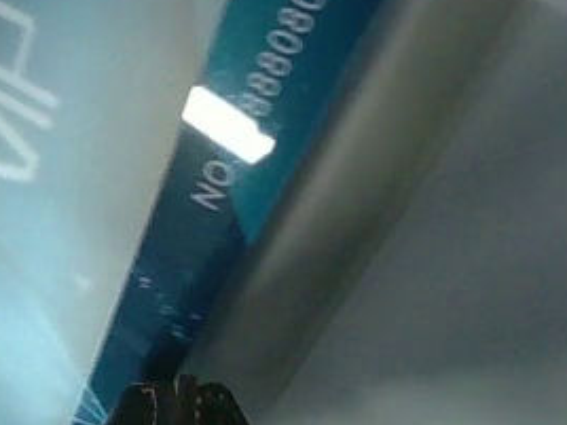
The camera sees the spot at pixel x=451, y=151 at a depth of 78 millimeters.
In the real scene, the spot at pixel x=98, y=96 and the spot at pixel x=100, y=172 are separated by 8 millimeters, point to point.
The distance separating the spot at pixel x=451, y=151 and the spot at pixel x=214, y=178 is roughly 22 millimeters.
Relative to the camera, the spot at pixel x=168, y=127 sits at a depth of 80 millimeters.
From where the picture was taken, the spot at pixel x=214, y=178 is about 81 millimeters away.
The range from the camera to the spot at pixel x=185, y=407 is 86 millimeters.
